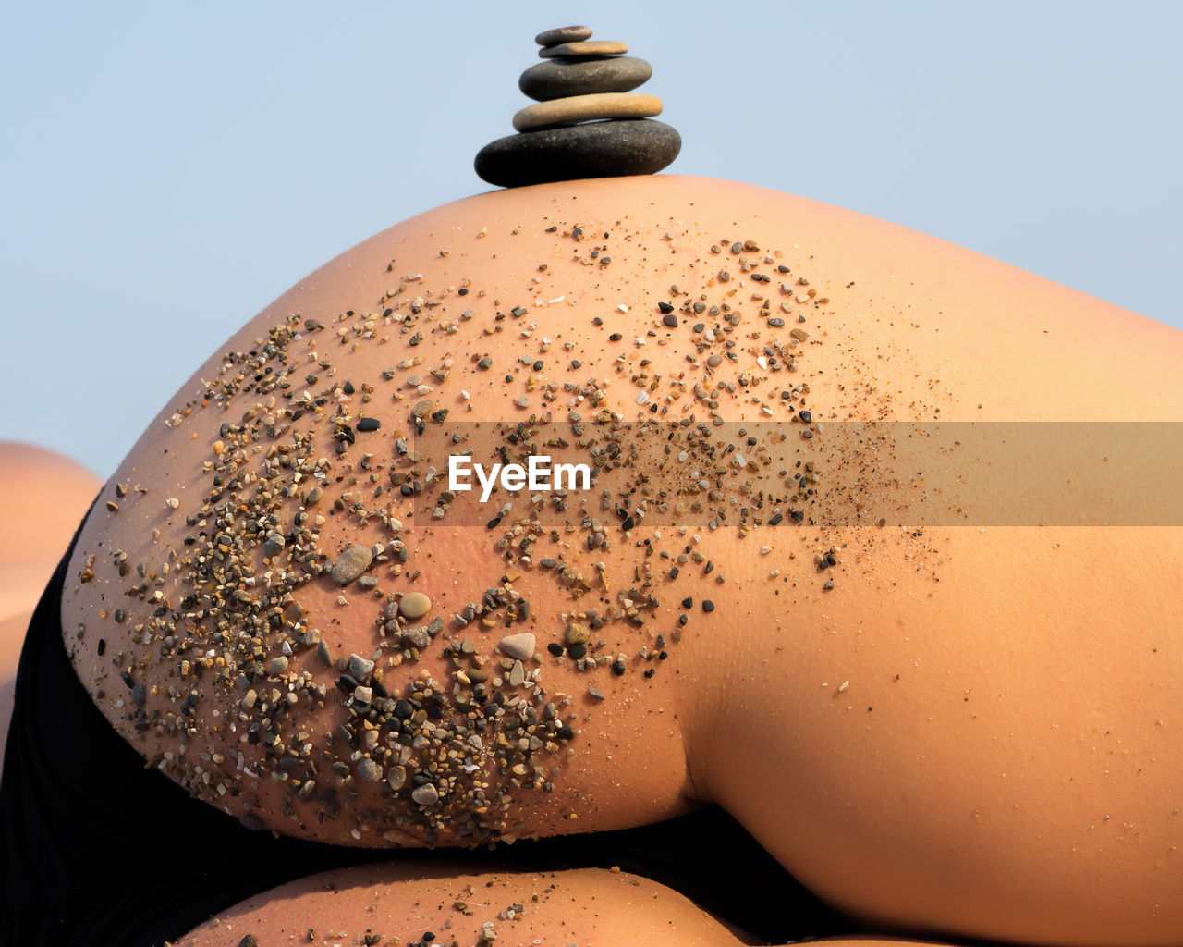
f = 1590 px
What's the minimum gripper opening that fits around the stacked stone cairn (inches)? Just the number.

2.3

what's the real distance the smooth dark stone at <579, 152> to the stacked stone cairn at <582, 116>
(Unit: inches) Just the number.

0.5

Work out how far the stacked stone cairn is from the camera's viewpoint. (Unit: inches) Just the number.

18.2

